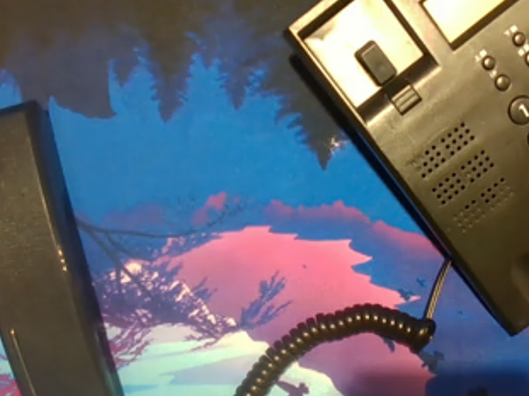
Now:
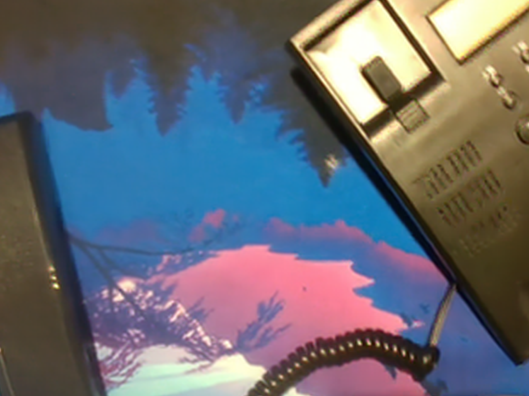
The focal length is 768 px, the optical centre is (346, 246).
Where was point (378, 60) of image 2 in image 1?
[372, 45]
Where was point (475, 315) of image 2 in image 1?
[471, 290]
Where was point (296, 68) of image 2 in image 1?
[294, 55]
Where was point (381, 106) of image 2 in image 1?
[376, 89]
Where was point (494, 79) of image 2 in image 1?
[485, 61]
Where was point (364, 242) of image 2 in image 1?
[362, 221]
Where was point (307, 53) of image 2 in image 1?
[304, 40]
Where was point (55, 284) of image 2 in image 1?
[64, 267]
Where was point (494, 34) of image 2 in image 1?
[485, 18]
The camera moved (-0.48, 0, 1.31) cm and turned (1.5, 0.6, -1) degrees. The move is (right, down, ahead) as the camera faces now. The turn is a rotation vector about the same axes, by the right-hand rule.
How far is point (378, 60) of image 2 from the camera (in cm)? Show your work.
Match in image 1: (372, 45)
Lens distortion: small
With the camera's turn undone = (372, 45) rotated by (-1.5, -0.6, 1) degrees = (367, 67)
Disparity in x = 367 − 378 = -11 px
Pixels from centre = 367 − 346 = 21 px
Depth = (focal length × move right − pixels from centre × move ahead) ÷ disparity = (768 × (-0.48) − 21 × 1.31) ÷ (-11) = (-368.64 − 27.51) ÷ (-11) = -396.15 ÷ (-11) = 36.0 cm
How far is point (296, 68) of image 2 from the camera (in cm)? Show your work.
Match in image 1: (294, 55)
Lens distortion: small
With the camera's turn undone = (294, 55) rotated by (-1.5, -0.6, 1) degrees = (289, 75)
Disparity in x = 289 − 296 = -7 px, too small to triangulate
Depth by eye ≈ 41.3 cm
